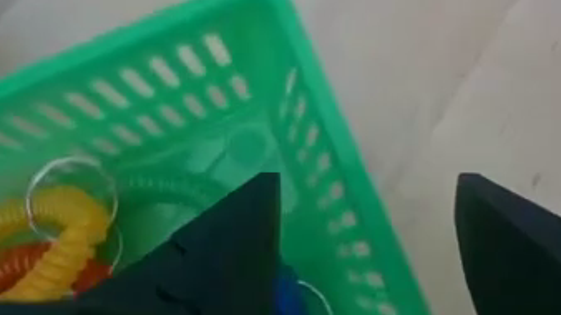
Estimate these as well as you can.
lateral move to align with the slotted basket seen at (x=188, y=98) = Left by 4.7 centimetres.
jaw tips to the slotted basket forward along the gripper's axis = 4.9 centimetres.
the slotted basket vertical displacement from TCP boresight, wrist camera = Up by 0.4 centimetres.
